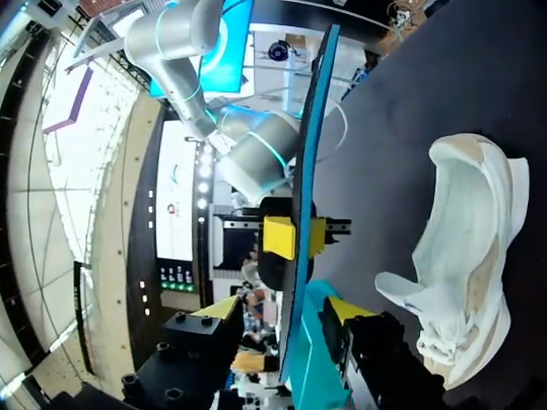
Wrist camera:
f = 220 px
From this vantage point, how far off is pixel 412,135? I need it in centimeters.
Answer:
31.2 centimeters.
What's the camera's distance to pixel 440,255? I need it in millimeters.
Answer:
152 millimeters.
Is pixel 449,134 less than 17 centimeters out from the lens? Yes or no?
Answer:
No.
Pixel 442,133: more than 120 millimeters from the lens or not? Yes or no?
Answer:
Yes.
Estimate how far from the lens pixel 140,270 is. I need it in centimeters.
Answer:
515.8 centimeters.
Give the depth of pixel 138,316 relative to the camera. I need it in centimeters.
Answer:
486.3 centimeters.
